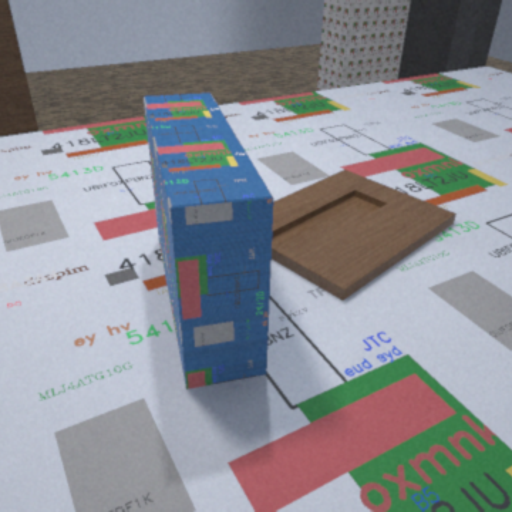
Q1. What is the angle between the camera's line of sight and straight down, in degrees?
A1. 56 degrees

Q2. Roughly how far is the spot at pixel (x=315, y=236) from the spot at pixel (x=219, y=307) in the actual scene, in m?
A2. 0.185 m

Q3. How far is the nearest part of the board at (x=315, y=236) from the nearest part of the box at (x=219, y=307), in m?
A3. 0.009 m

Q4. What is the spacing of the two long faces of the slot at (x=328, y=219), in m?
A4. 0.038 m

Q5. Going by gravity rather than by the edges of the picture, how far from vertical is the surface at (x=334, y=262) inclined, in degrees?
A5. 90 degrees

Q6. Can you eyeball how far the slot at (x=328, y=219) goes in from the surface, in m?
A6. 0.007 m

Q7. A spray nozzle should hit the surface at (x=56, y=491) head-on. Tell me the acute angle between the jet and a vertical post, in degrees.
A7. 0 degrees

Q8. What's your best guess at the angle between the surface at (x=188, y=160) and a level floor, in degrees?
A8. 0 degrees

